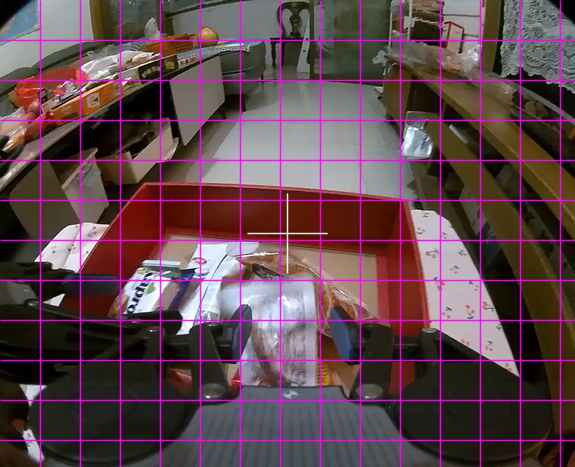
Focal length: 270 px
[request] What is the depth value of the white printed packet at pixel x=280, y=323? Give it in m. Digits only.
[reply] 0.147
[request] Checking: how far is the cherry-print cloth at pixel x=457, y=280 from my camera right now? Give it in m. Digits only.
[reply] 0.259
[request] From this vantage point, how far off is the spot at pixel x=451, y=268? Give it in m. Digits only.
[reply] 0.271
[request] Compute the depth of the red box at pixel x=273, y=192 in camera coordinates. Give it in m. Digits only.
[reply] 0.256
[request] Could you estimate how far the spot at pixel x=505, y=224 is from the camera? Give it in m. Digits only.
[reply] 0.306
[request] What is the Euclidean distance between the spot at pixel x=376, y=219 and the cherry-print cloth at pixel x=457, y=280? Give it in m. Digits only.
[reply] 0.121
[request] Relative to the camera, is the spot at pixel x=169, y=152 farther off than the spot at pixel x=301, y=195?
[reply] yes
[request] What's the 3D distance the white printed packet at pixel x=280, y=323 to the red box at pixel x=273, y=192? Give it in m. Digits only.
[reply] 0.146
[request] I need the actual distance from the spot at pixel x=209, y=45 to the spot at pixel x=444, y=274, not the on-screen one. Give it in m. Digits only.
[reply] 1.798
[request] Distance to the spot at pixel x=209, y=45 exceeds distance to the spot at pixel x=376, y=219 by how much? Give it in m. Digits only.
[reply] 1.012
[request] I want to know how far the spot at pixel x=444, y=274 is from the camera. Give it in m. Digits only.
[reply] 0.266
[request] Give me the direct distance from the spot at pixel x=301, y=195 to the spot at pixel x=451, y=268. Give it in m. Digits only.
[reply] 0.191
